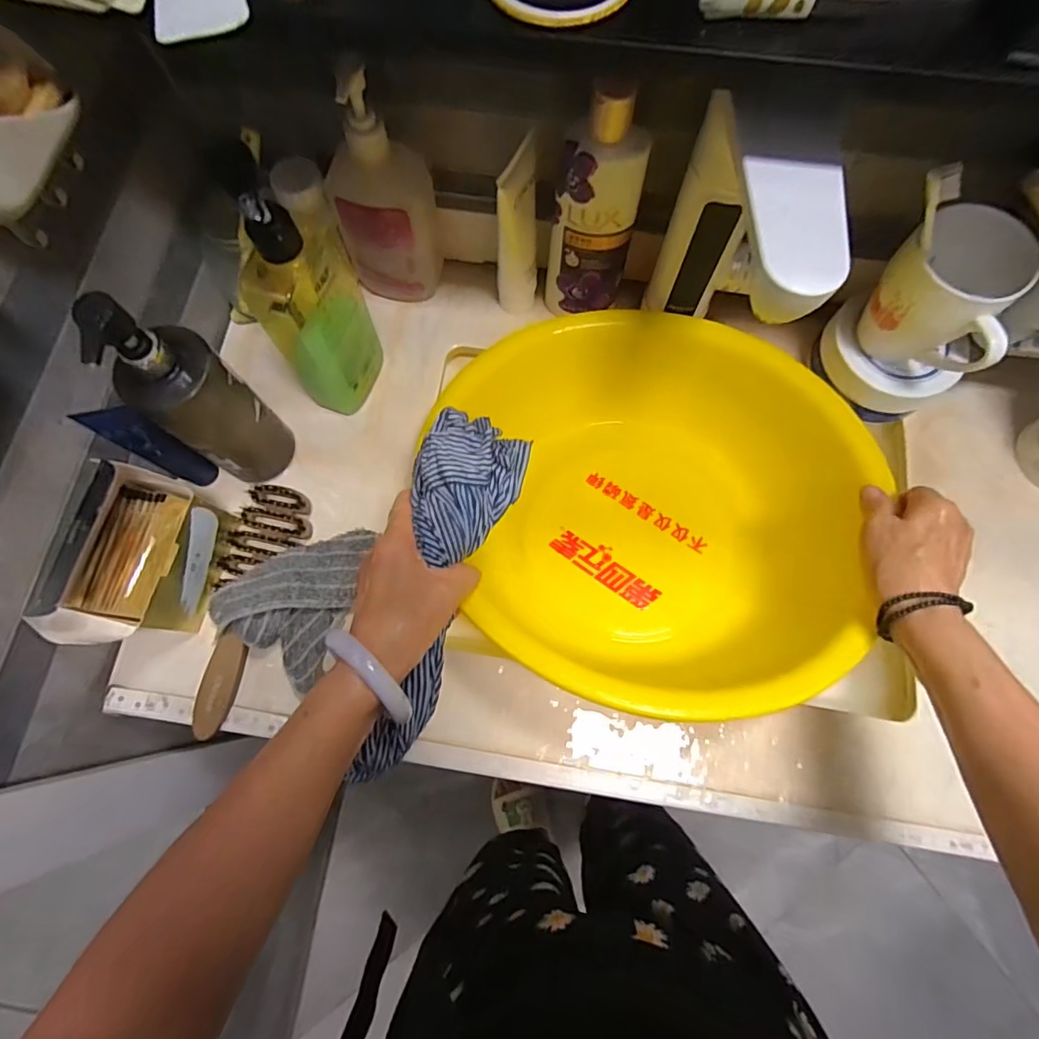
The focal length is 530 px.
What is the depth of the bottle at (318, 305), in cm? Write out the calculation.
Endpoints: (240, 203), (381, 369)
Actual size ≈ 17.6 cm
Size in pixels = √((381 - 240)² + (369 - 203)²) = 218 px
Depth = focal length × actual size / size in pixels = 530 × 17.6 / 218 = 42.8 cm
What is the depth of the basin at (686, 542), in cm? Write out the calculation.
Endpoints: (422, 430), (868, 430)
Actual size ≈ 39.6 cm
Size in pixels = 868 - 422 = 446 px
Depth = focal length × actual size / size in pixels = 530 × 39.6 / 446 = 47.1 cm
